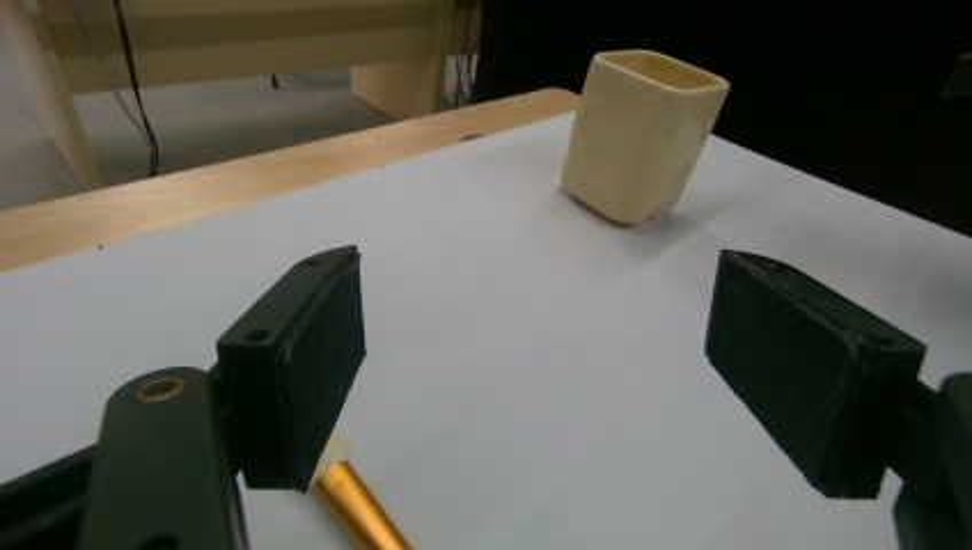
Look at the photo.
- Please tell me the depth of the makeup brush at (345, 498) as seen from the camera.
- ~186 mm
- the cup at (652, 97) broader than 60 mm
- yes
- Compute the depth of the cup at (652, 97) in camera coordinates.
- ~331 mm
